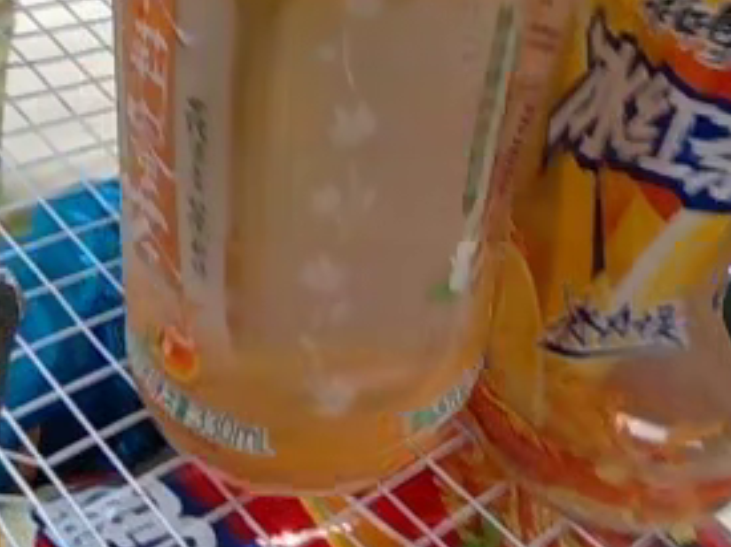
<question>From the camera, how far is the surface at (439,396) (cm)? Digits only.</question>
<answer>17.2</answer>
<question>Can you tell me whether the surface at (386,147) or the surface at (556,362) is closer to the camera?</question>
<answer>surface at (386,147)</answer>
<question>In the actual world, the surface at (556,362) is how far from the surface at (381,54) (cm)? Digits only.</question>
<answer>8.8</answer>
